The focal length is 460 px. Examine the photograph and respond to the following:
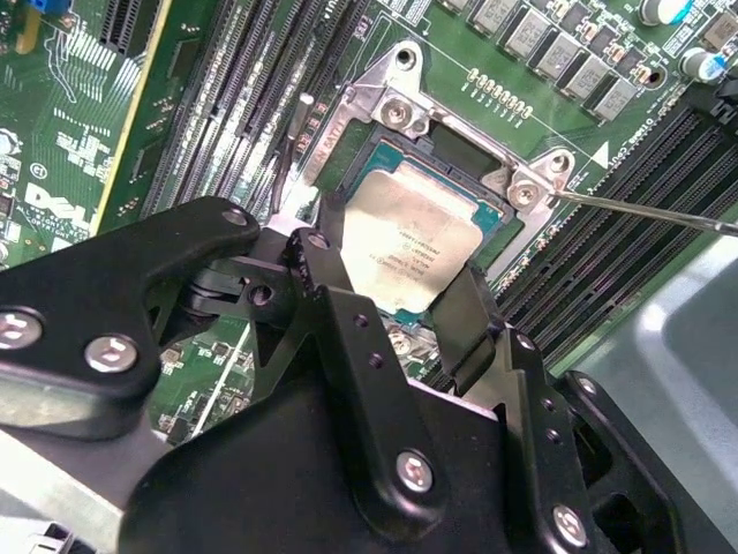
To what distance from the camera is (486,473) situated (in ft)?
0.254

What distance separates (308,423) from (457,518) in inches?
1.03

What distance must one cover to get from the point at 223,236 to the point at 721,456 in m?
0.145

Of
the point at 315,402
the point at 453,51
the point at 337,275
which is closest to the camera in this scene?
the point at 315,402

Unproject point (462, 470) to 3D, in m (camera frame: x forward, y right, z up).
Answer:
(0.075, 0.016, -0.032)

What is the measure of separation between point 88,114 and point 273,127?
0.057 meters

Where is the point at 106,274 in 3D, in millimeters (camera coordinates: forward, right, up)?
(73, -42, 0)

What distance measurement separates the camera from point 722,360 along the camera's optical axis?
5.48 inches

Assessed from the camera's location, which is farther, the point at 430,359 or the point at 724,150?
the point at 430,359

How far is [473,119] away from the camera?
5.30 inches

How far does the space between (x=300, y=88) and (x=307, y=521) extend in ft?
0.368

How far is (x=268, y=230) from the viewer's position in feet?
0.396

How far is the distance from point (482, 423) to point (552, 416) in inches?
0.61

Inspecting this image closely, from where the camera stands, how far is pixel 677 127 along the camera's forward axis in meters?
0.132

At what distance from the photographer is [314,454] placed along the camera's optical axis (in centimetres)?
6.6

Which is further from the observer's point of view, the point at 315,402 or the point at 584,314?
the point at 584,314

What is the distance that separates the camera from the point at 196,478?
56 mm

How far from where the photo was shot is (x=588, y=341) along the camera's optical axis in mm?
175

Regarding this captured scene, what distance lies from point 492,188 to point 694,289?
0.273 feet

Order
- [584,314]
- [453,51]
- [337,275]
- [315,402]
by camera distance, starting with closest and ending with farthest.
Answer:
[315,402] < [337,275] < [453,51] < [584,314]

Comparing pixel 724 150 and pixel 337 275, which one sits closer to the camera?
pixel 337 275

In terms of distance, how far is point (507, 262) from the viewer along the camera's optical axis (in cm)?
15.9

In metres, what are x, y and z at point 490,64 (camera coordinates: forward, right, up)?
(0.127, 0.034, 0.059)
